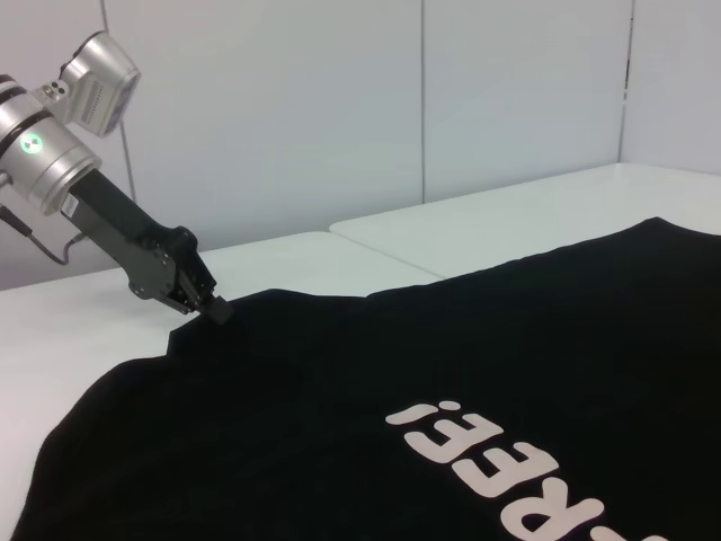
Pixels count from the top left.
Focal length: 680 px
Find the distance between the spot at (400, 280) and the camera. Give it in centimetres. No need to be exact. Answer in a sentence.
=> The distance between the lens and the spot at (400, 280) is 68cm.
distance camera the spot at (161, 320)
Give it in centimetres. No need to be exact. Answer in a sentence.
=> The distance between the lens and the spot at (161, 320) is 61cm.
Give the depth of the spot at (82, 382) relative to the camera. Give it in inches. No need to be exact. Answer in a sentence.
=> The camera sees the spot at (82, 382) at a depth of 20in.
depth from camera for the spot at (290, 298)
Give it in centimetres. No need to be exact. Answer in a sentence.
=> Looking through the camera, the spot at (290, 298) is about 62cm away.
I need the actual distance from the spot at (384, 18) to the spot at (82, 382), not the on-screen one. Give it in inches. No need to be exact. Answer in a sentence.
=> The straight-line distance between the spot at (384, 18) and the spot at (82, 382) is 24in.
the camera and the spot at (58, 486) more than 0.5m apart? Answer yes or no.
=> no
